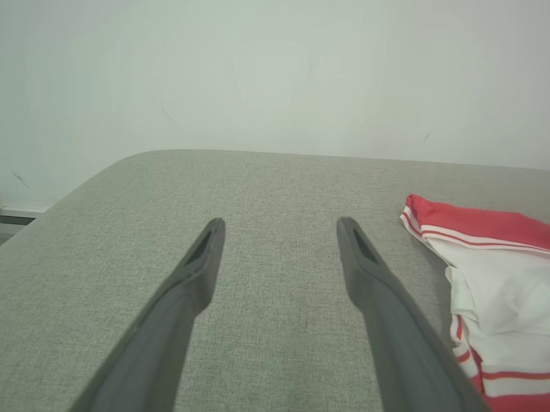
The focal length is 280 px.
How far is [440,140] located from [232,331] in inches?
25.31

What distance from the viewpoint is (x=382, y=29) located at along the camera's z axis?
539 mm

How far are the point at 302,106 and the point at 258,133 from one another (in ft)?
0.380

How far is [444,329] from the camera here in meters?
0.193

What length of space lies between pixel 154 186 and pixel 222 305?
0.225 meters

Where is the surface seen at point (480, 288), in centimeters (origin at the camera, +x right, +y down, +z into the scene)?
(15.1, 6.1, 19.6)

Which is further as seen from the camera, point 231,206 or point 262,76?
point 262,76

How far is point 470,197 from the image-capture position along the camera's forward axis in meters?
0.349

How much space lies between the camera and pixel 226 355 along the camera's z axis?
0.181 meters

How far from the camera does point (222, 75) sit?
599 mm

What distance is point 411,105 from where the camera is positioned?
600mm

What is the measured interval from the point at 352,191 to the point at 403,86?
1.224 feet

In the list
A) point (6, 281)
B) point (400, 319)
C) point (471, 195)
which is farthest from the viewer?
point (471, 195)

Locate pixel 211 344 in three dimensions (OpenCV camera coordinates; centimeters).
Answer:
(-4.4, 9.6, 18.6)

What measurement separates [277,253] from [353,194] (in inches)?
5.59

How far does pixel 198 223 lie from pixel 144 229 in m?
0.057

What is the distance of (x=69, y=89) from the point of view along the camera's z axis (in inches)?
24.86

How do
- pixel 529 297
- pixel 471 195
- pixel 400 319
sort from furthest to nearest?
1. pixel 471 195
2. pixel 529 297
3. pixel 400 319

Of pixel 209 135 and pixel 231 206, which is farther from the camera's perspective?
pixel 209 135

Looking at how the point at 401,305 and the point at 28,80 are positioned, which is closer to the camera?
the point at 401,305

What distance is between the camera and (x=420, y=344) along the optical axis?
0.062 metres

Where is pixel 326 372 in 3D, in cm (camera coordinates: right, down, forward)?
(3.3, 10.8, 17.3)

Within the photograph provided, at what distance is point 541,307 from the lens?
180mm
